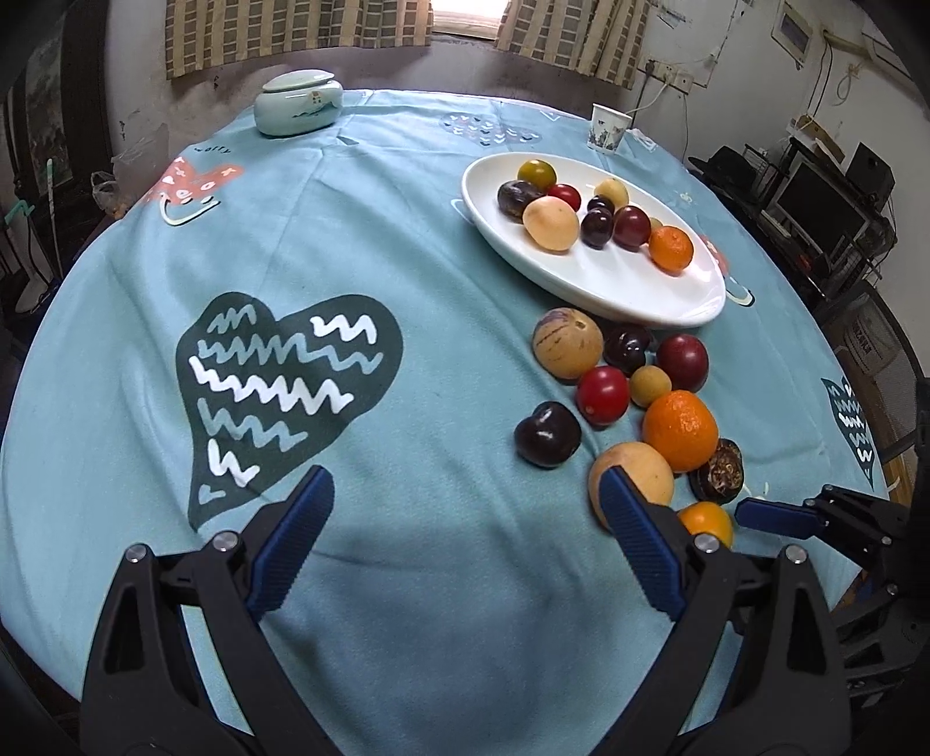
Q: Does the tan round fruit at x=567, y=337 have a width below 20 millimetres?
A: No
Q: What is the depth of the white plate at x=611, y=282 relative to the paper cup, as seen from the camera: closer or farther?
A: closer
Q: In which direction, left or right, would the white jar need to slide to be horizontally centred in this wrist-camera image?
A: right
